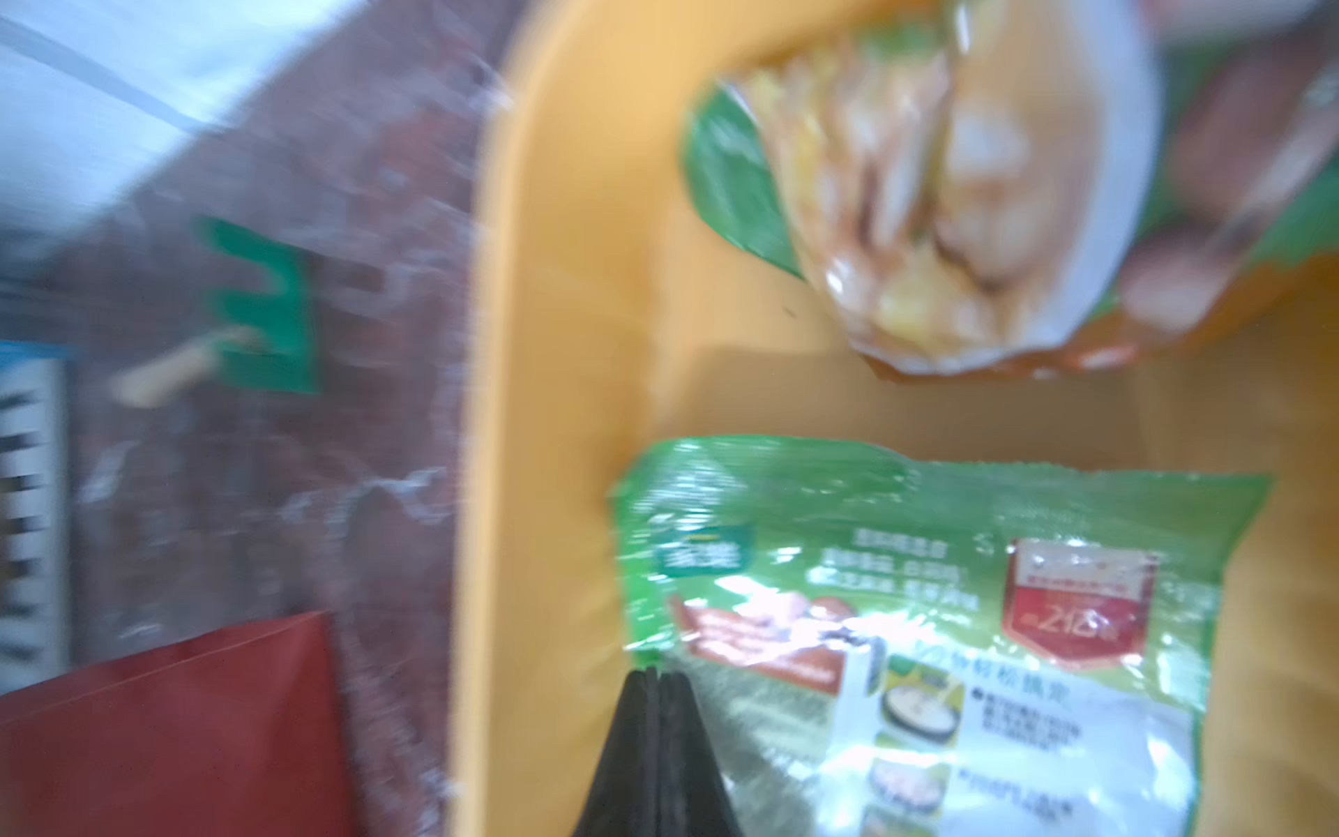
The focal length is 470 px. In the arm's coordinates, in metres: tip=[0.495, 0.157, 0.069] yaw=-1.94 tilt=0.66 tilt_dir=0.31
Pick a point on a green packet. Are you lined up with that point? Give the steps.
Green packet: pixel (936, 635)
Going straight down, the gripper lands at: (714, 628)
Gap right in the picture ~ 0.052 m
Gap up in the picture ~ 0.007 m
Picture right, in the arm's axes = (cos(yaw), sin(yaw)) = (cos(-1.94), sin(-1.94)) = (-0.361, -0.933)
Picture up, in the arm's axes = (-sin(yaw), cos(yaw)) = (0.933, -0.361)
Move = gap right * picture right + gap up * picture up = 0.052 * (-0.361, -0.933) + 0.007 * (0.933, -0.361) = (-0.012, -0.051) m
Goal = tip + move = (0.495, 0.157) + (-0.012, -0.051) = (0.483, 0.106) m
Length of the move = sqrt((-0.012)**2 + (-0.051)**2) = 0.052 m
Lined up (within 0.02 m)? 0.052 >= 0.02, so no
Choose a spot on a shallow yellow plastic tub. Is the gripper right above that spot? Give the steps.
Shallow yellow plastic tub: pixel (644, 335)
Going straight down, the gripper lands at: (714, 628)
Gap right in the picture ~ -0.026 m
Gap up in the picture ~ 0.077 m
Picture right, in the arm's axes = (cos(yaw), sin(yaw)) = (cos(-1.94), sin(-1.94)) = (-0.361, -0.933)
Picture up, in the arm's axes = (-sin(yaw), cos(yaw)) = (0.933, -0.361)
Move = gap right * picture right + gap up * picture up = -0.026 * (-0.361, -0.933) + 0.077 * (0.933, -0.361) = (0.081, -0.004) m
Goal = tip + move = (0.495, 0.157) + (0.081, -0.004) = (0.576, 0.153) m
Length of the move = sqrt(0.081**2 + (-0.004)**2) = 0.081 m
Lined up (within 0.02 m)? 0.081 >= 0.02, so no
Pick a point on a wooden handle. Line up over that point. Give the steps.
Wooden handle: pixel (160, 379)
Going straight down, the gripper lands at: (714, 628)
Gap right in the picture ~ -0.324 m
Gap up in the picture ~ 0.076 m
Picture right, in the arm's axes = (cos(yaw), sin(yaw)) = (cos(-1.94), sin(-1.94)) = (-0.361, -0.933)
Picture up, in the arm's axes = (-sin(yaw), cos(yaw)) = (0.933, -0.361)
Move = gap right * picture right + gap up * picture up = -0.324 * (-0.361, -0.933) + 0.076 * (0.933, -0.361) = (0.188, 0.275) m
Goal = tip + move = (0.495, 0.157) + (0.188, 0.275) = (0.683, 0.432) m
Length of the move = sqrt(0.188**2 + 0.275**2) = 0.333 m
Lined up already (within 0.02 m)? 0.333 >= 0.02, so no
